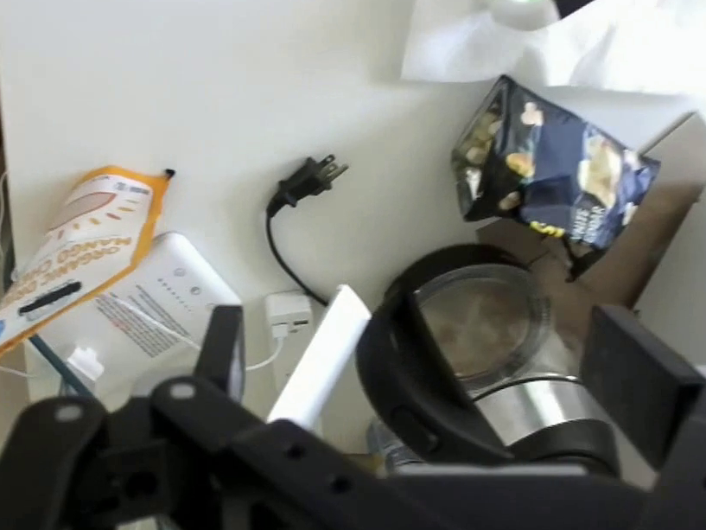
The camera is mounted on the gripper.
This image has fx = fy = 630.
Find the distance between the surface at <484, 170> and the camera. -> 48.1 cm
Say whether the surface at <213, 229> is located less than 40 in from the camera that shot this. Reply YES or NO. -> YES
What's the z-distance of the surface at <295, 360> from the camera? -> 59.6 cm
